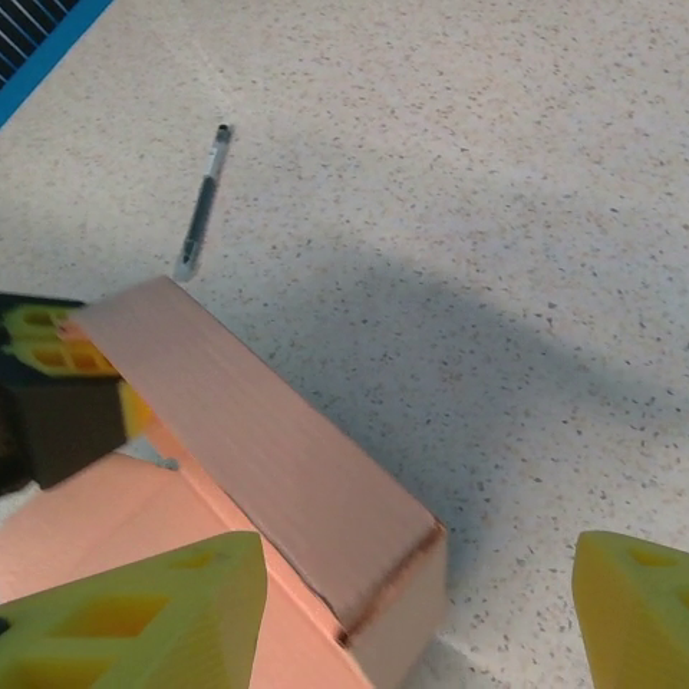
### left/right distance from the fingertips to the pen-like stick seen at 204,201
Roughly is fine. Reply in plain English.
The sideways correction needed to align the end effector with the pen-like stick seen at 204,201 is 0.16m to the left.

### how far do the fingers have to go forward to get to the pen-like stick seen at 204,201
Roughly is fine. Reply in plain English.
Along the tool axis, the pen-like stick seen at 204,201 sits beyond the tool tip by 0.36m.

